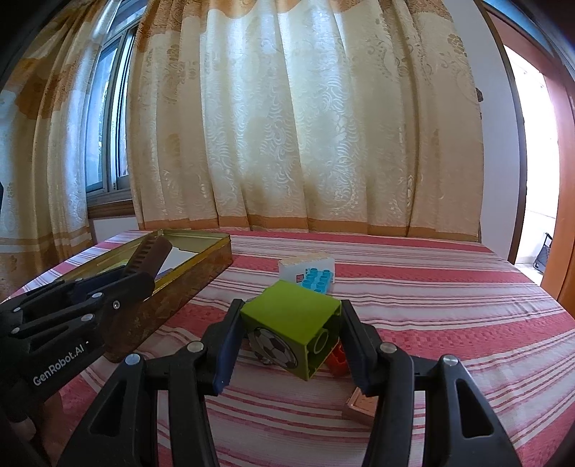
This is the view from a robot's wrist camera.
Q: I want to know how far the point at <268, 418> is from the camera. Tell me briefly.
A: About 12.4 cm.
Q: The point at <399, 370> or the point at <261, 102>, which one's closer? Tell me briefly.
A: The point at <399, 370>, it seems.
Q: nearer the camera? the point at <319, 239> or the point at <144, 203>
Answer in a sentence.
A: It looks like the point at <319, 239> is nearer.
